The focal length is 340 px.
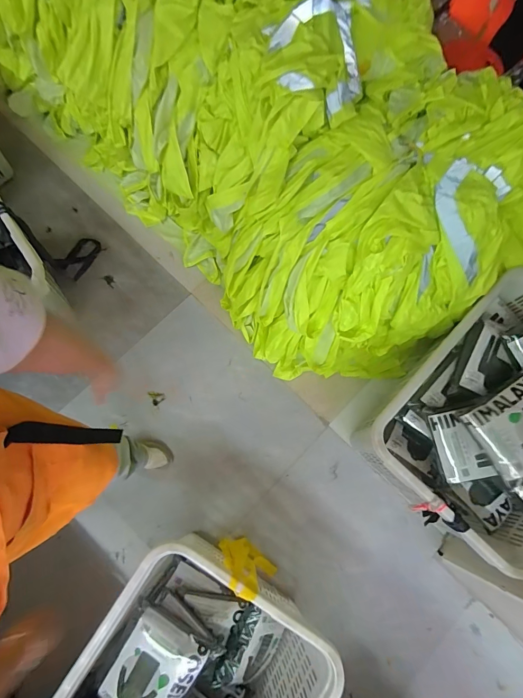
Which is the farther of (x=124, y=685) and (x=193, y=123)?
(x=193, y=123)

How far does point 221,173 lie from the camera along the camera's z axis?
1.18 metres

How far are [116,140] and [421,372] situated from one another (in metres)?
1.33

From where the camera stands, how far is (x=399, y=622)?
1135 mm

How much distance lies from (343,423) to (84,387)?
101.1 centimetres

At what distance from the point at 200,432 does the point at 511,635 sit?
130.7cm

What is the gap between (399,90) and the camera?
114.7 cm

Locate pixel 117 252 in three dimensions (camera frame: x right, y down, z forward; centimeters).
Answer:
(-61.6, -40.0, 146.2)

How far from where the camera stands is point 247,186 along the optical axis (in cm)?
115.0

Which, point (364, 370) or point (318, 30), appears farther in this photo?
point (364, 370)

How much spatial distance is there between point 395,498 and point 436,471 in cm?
23.3

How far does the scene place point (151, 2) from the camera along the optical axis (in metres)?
1.12

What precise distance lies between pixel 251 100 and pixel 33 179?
110.9 cm

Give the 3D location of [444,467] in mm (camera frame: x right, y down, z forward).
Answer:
(549, 361, 1019)

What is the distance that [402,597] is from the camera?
117.0 cm

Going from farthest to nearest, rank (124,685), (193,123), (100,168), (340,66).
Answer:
(100,168), (193,123), (340,66), (124,685)

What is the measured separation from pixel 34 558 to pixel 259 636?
0.82 m

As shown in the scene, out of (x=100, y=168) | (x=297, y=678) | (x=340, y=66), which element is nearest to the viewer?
(x=297, y=678)

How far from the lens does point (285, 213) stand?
1086 mm

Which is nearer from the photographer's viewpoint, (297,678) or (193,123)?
(297,678)

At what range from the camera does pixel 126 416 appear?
4.162 feet

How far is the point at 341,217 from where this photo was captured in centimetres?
103.0

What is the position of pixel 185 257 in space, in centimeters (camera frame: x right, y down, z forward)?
(-32.6, -37.6, 146.6)
